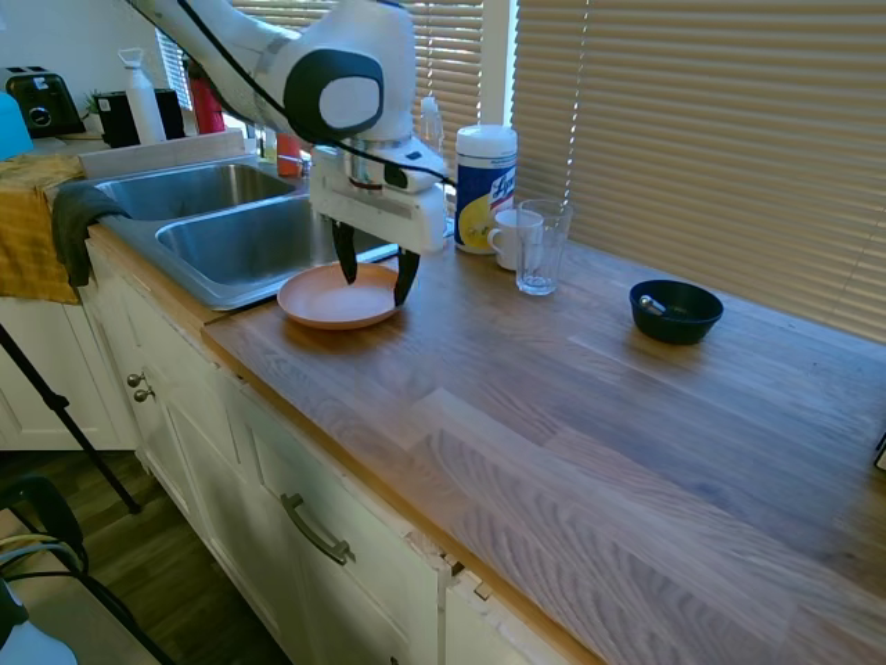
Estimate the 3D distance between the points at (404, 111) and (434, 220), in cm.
11.8
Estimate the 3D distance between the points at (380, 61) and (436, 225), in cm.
17.5
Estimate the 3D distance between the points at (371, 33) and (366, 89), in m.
0.054
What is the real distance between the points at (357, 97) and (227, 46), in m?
0.138
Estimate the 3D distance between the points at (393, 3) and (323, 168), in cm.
21.2
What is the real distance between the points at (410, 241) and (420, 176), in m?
0.085
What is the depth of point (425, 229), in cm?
61.4
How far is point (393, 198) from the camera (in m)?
0.626
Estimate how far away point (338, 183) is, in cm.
67.1
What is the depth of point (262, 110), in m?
0.517
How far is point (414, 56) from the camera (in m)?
0.562
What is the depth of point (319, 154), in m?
0.674
